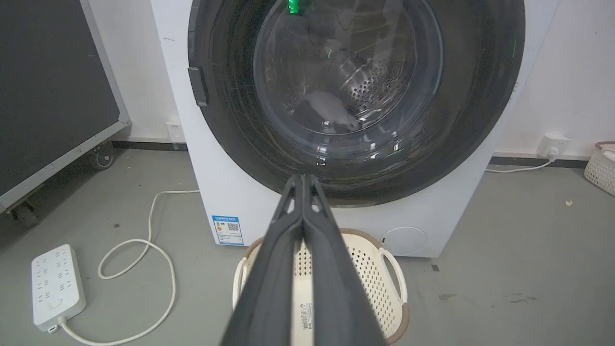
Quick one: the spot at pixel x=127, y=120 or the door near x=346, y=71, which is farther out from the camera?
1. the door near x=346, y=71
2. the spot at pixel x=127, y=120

2. the spot at pixel x=127, y=120

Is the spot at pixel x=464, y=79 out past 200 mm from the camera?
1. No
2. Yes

2. Yes

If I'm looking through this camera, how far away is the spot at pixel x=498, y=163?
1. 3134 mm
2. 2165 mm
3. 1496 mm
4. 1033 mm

4. 1033 mm

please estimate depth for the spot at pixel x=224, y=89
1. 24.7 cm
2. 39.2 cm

2. 39.2 cm

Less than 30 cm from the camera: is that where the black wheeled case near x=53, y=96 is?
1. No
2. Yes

1. No

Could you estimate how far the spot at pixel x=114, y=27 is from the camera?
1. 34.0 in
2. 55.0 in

1. 34.0 in

